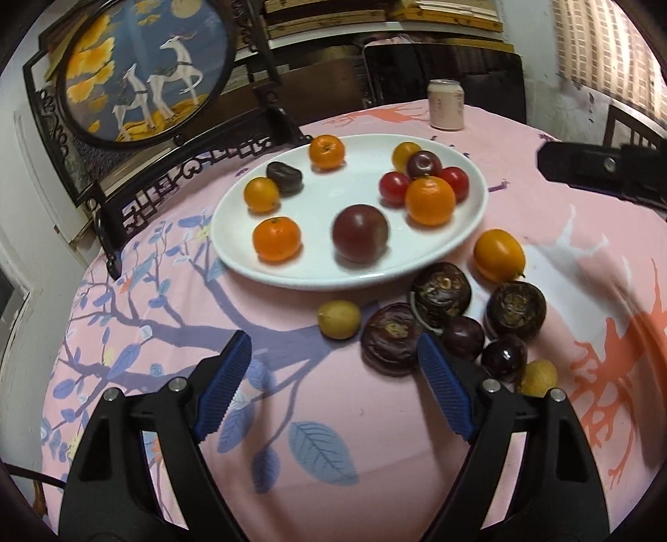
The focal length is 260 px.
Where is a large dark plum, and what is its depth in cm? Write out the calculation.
Pixel: (361, 234)
Edge pixels: (355, 264), (365, 204)
Size in the image = √((365 − 355)² + (264 − 204)²) = 61 px
Physical size ≈ 4.0 cm
Depth = focal length × physical size / size in the image = 260 × 4.0 / 61 = 17.0 cm
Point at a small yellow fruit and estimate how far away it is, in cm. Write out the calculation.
Pixel: (339, 319)
Edge pixels: (317, 320), (361, 320)
Size in the image = 361 − 317 = 44 px
Physical size ≈ 2.5 cm
Depth = focal length × physical size / size in the image = 260 × 2.5 / 44 = 14.8 cm
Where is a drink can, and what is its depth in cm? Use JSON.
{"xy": [446, 104], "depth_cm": 33.9}
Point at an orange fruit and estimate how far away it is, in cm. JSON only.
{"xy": [499, 255], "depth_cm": 13.8}
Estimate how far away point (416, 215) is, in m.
0.187
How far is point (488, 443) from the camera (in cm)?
4.6
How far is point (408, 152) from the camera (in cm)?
24.2
